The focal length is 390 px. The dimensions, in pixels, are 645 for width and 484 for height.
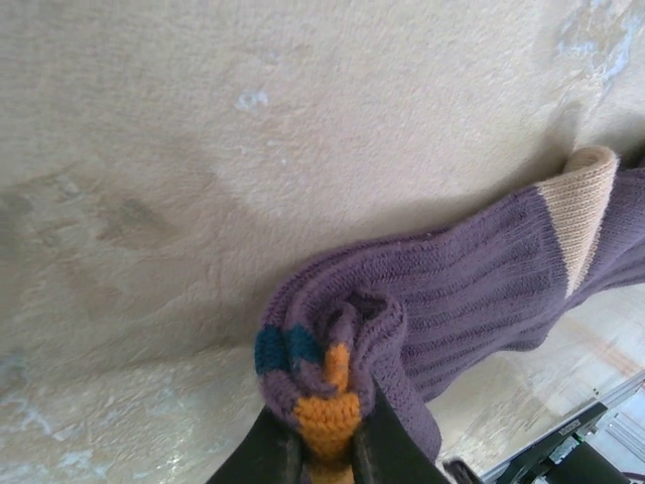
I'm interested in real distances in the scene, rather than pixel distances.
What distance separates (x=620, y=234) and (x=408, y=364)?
8.7 centimetres

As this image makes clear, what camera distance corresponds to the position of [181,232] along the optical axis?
0.072m

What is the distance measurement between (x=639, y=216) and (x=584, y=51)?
6.1 cm

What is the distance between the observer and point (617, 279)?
6.75 inches

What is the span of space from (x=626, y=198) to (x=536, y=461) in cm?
36.8

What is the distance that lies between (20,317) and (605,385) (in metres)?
0.558

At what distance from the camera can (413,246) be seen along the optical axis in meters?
0.102

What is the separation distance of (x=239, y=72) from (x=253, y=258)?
0.124 ft

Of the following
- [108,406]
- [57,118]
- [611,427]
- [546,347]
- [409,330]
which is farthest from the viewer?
[611,427]

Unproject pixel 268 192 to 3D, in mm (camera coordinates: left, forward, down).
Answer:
(10, 77, -9)

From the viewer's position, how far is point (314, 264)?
92 mm

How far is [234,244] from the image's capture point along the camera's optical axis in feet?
0.262

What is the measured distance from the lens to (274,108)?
0.069 m

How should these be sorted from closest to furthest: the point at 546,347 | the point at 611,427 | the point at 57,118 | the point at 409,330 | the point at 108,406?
1. the point at 57,118
2. the point at 108,406
3. the point at 409,330
4. the point at 546,347
5. the point at 611,427

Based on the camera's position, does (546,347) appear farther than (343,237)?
Yes

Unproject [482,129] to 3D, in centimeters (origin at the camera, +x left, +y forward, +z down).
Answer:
(-4.2, 10.1, -2.8)

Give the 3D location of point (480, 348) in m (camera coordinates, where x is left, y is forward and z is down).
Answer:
(-0.055, 0.132, 0.037)

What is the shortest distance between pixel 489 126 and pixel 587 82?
4.1 centimetres

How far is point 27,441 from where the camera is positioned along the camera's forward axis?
0.078 meters

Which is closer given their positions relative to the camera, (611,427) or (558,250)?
(558,250)

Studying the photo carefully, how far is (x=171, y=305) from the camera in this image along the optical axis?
8.0 centimetres

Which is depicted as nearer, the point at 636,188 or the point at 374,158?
the point at 374,158

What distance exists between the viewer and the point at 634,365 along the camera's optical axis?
48.4 centimetres
